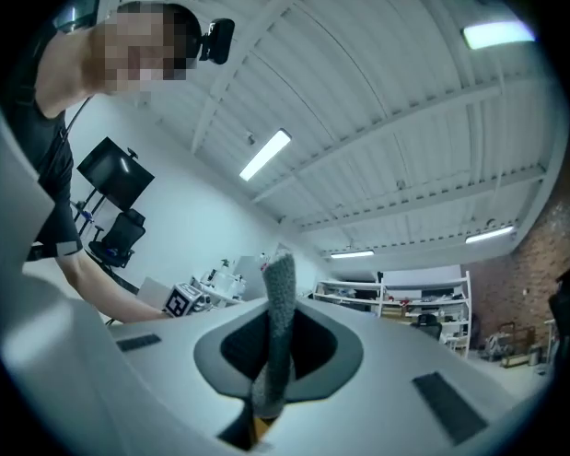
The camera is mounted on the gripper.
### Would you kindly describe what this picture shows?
A fisheye view shows a grey textured item in front of the camera above a white surface, with a person in dark clothing on the left and a workshop-like room with shelves, ceiling lights and a brick wall behind.

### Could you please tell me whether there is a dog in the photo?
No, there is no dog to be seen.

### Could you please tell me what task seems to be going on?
Someone seems to be using a gripper device to handle a grey, fuzzy-looking item over a white table.

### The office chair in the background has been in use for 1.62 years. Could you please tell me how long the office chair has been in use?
The office chair has been in use for 1.62 years.

### Say how much deeper the spot at pixel (319, 100) sits than the spot at (281, 309). Tell me briefly.
4.1 ft, approximately.

